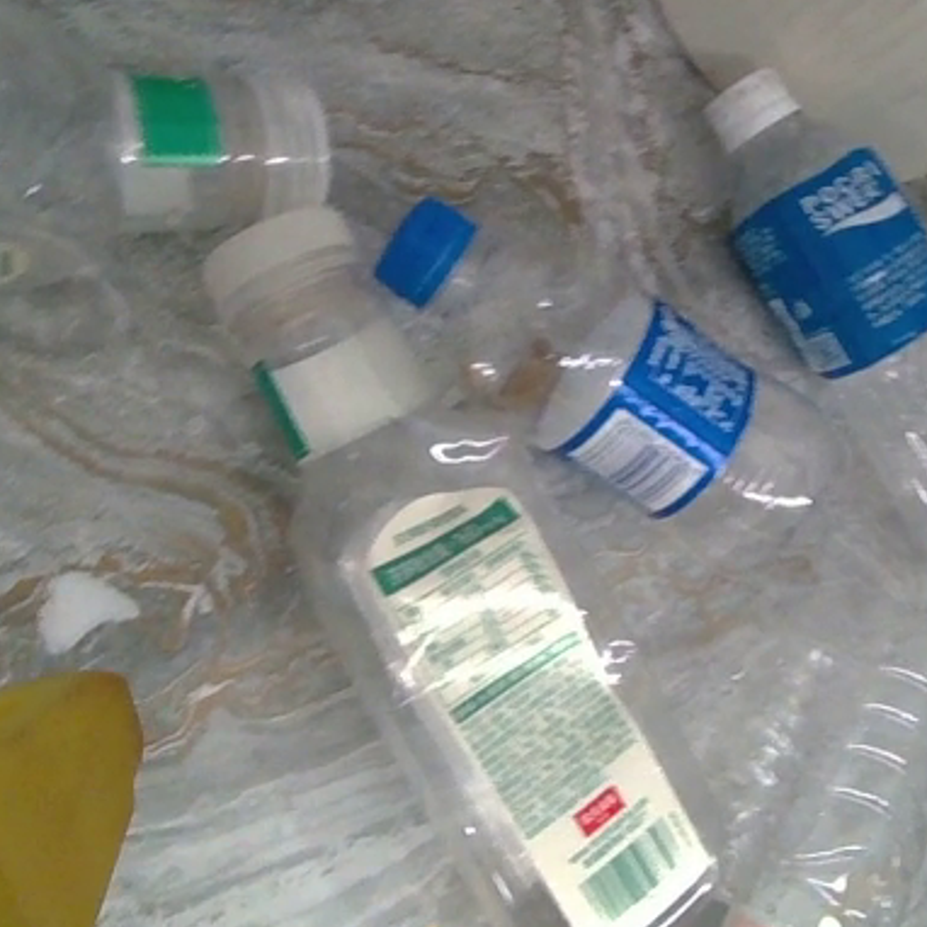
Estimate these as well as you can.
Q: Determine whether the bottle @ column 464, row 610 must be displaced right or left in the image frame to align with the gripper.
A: right
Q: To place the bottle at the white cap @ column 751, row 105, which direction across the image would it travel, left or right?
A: right
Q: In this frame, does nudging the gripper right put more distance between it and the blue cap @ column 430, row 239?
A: Yes.
